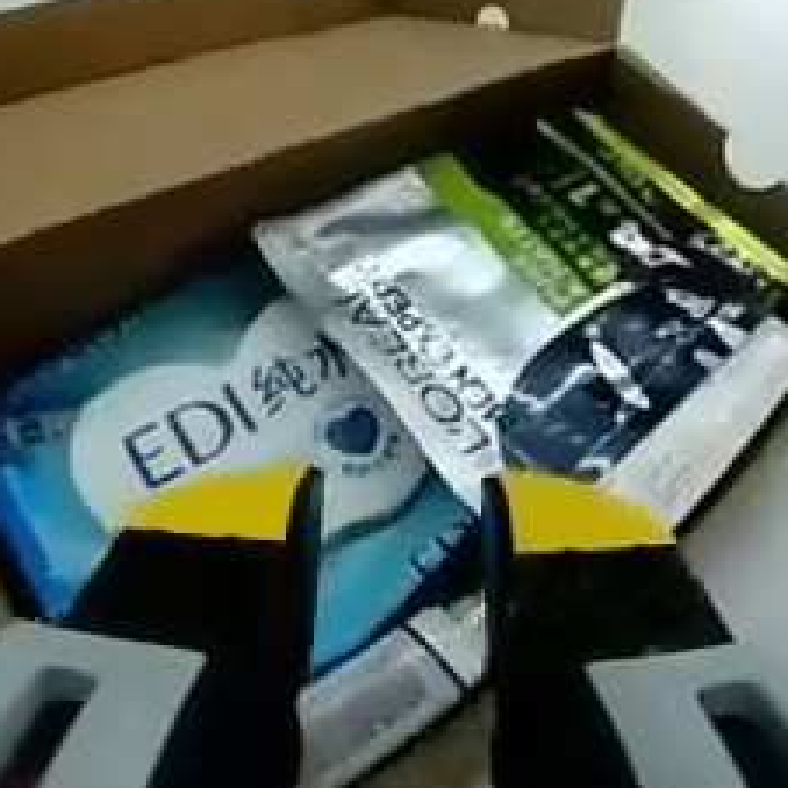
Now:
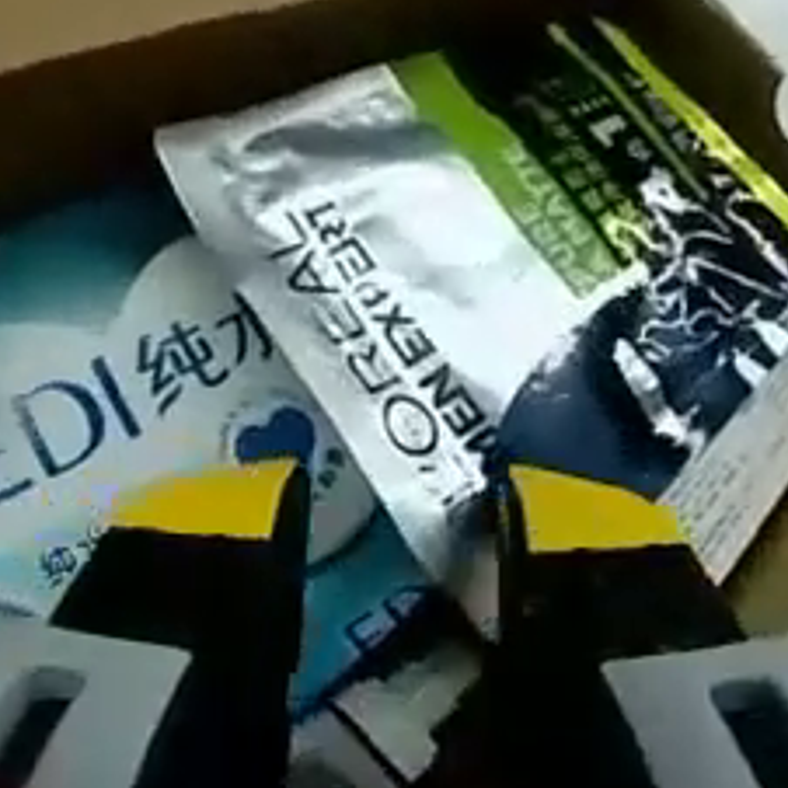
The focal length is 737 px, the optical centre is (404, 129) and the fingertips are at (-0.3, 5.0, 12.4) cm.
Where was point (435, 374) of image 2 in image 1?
[458, 371]
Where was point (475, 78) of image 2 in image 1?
[478, 168]
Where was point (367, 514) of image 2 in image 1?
[421, 474]
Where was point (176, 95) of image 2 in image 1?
[265, 200]
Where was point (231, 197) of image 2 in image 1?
[309, 265]
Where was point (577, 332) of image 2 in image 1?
[560, 340]
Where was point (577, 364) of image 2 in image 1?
[561, 361]
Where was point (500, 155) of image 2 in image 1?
[497, 222]
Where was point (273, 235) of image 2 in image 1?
[340, 288]
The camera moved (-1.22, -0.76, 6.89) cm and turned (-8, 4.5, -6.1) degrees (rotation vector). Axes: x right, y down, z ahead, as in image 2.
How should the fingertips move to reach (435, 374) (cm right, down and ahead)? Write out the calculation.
Same point in image 1: (458, 371)
Lens distortion: small
Without the rotation = (458, 371) rotated by (8, -4.5, 6.1) degrees = (379, 262)
Parallax in y = 262 - 374 = -112 px
Pixels from centre = 262 - 129 = 133 px
Depth = (focal length * move down - pixels from centre * move ahead) / parallax = (737 * (-0.76) - 133 * 6.89) / (-112) = (-560.12 - 916.37) / (-112) = -1476.49 / (-112) = 13.2 cm
Right of the camera ~ 0.6 cm
Down from the camera ~ 4.6 cm
Offset = (right, down, depth) - fingertips = (0.6, 4.6, 13.2) - (-0.3, 5.0, 12.4) = (0.9, -0.4, 0.8) cm
Is that point where the fingertips would close? maybe
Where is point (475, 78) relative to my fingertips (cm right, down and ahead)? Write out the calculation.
Same point in image 1: (478, 168)
Lens distortion: small
Without the rotation = (478, 168) rotated by (8, -4.5, 6.1) degrees = (421, 70)
Parallax in x = 421 - 475 = -54 px
Pixels from centre = 421 - 404 = 17 px
Depth = (focal length * move right - pixels from centre * move ahead) / parallax = (737 * (-1.22) - 17 * 6.89) / (-54) = (-899.14 - 117.13) / (-54) = -1016.27 / (-54) = 18.8 cm
Right of the camera = (x - centre x) * depth / focal length = (475 - 404) * 18.8 / 737 = 1.8 cm
Down from the camera = (y - centre y) * depth / focal length = (78 - 129) * 18.8 / 737 = -1.3 cm
Offset = (right, down, depth) - fingertips = (1.8, -1.3, 18.8) - (-0.3, 5.0, 12.4) = (2.1, -6.3, 6.4) cm
Is that point where the fingertips would close? no
